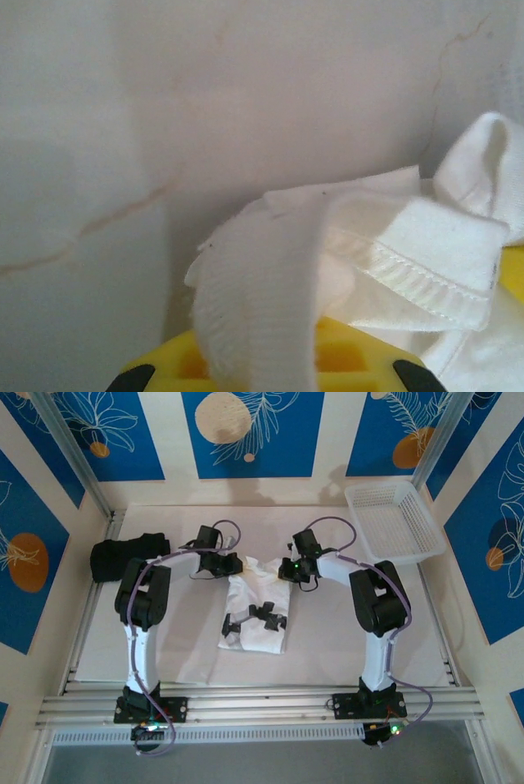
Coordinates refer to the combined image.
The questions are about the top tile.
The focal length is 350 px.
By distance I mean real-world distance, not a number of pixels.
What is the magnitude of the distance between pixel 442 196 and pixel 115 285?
0.116m

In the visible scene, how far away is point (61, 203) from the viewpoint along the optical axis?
0.080 metres

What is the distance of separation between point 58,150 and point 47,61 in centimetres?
2.0

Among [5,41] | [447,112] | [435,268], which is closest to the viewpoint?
[5,41]

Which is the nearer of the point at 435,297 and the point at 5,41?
the point at 5,41

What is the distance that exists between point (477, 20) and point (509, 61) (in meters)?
0.051

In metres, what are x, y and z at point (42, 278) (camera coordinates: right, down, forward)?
(-0.049, 0.019, 0.078)

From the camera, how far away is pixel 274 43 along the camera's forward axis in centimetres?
11.4

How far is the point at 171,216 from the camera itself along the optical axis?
0.313ft

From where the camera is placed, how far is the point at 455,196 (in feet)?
0.437

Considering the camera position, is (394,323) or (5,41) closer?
(5,41)

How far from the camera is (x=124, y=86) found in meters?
0.087

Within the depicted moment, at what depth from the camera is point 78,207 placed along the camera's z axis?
82 mm

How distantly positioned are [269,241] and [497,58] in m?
0.229

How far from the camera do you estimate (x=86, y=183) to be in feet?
0.272

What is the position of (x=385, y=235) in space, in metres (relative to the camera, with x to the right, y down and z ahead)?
(0.032, 0.010, 0.090)

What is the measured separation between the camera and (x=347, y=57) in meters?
0.135

